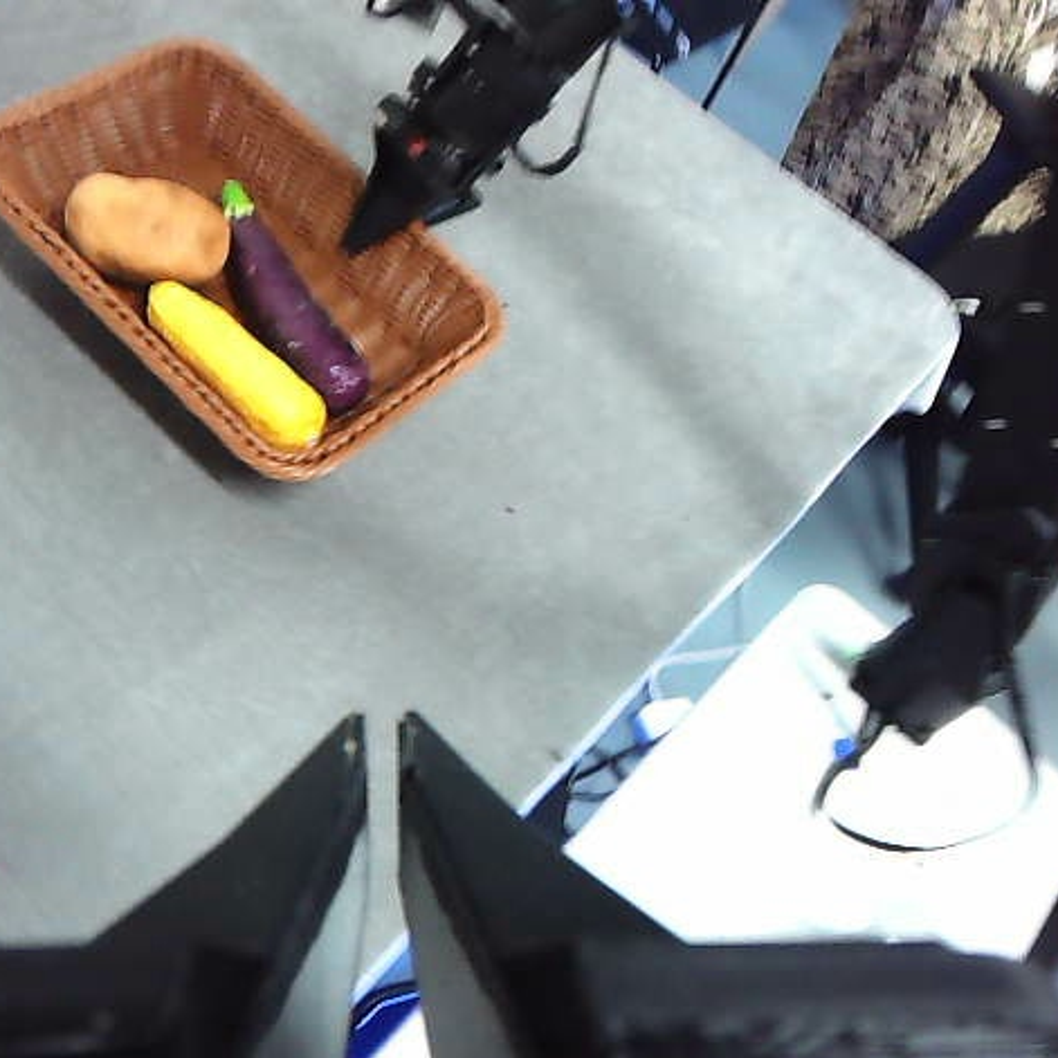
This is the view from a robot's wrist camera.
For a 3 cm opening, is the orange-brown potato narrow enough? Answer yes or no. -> No
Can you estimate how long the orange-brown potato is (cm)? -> 9.8 cm
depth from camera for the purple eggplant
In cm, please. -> 61.3 cm
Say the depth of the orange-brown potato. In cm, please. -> 61.6 cm
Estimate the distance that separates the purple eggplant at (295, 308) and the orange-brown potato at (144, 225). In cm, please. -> 10.4 cm
